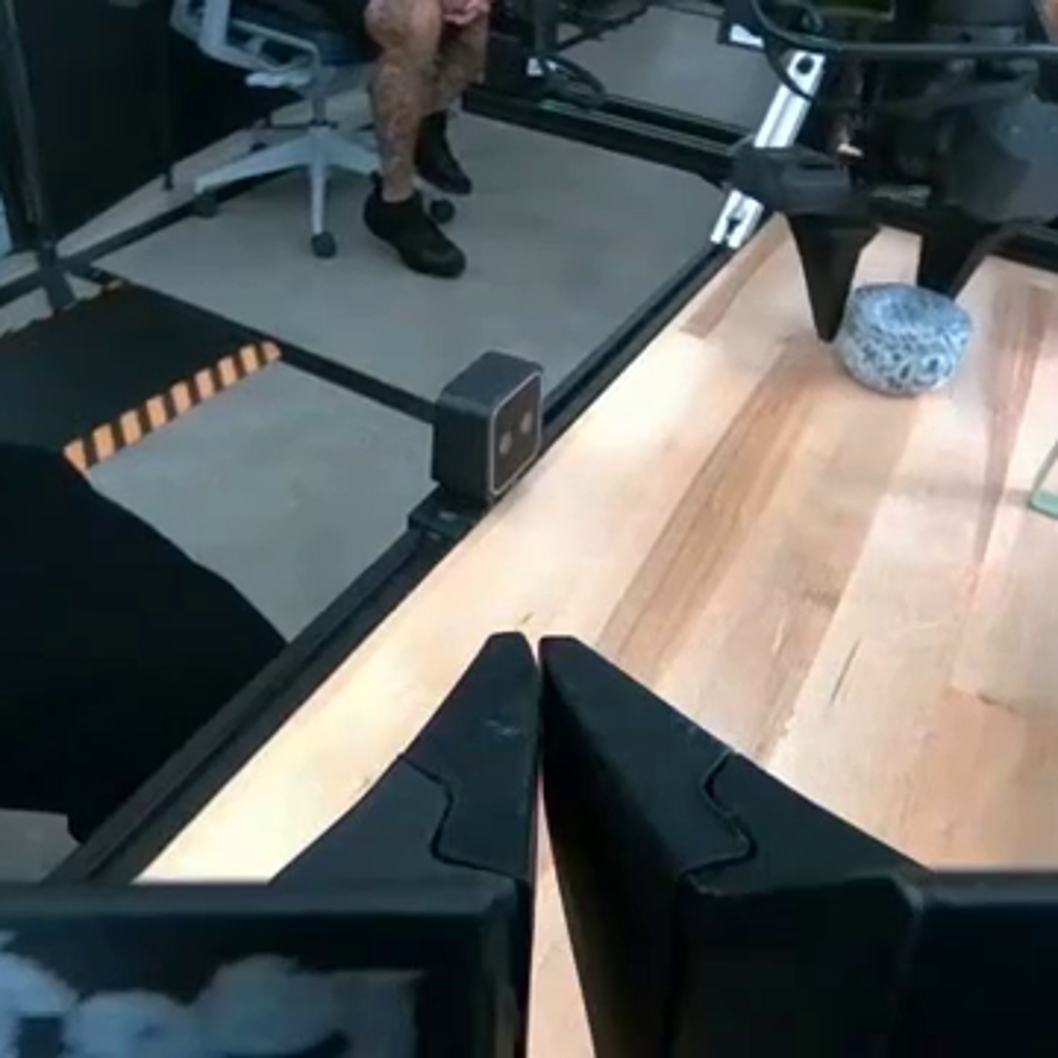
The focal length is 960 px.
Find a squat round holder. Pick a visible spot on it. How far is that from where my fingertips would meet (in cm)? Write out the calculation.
Where the fingertips would meet: at (552, 691), depth ≈ 10.9 cm
Squat round holder: at (900, 339), depth ≈ 48.6 cm
Ahead = object depth − fingertip depth = 48.6 − 10.9 = 37.7 cm
Right of the fingertips ≈ 21.5 cm
Down from the fingertips ≈ -11.5 cm
Straight-line distance = √(ahead² + right² + down²) = √(37.7² + 21.5² + (-11.5)²) = 44.9 cm
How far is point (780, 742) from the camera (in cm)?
32.3
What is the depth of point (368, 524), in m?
1.627
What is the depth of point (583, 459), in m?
0.434
